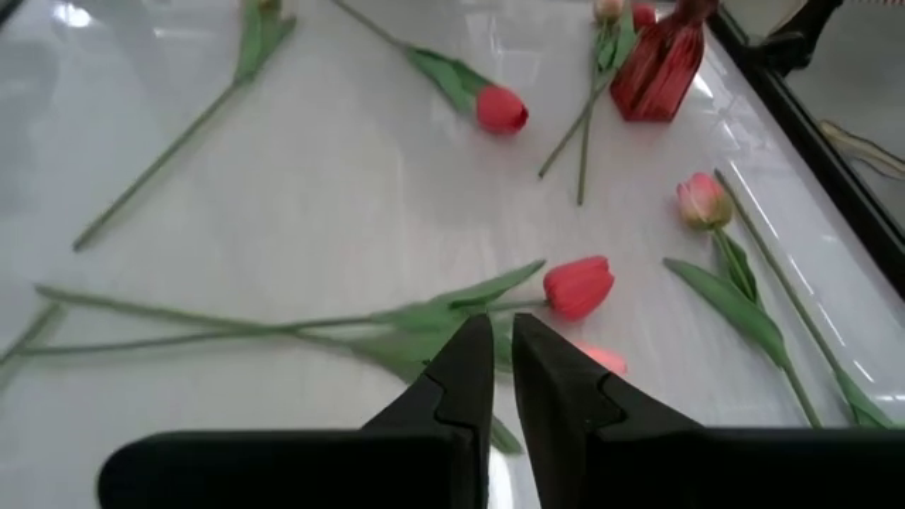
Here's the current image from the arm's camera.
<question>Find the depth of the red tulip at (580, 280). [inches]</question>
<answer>11.2</answer>
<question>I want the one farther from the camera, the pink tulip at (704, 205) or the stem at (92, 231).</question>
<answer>pink tulip</answer>
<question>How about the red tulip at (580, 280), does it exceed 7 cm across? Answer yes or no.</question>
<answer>No.</answer>
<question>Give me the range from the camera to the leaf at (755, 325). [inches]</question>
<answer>12.1</answer>
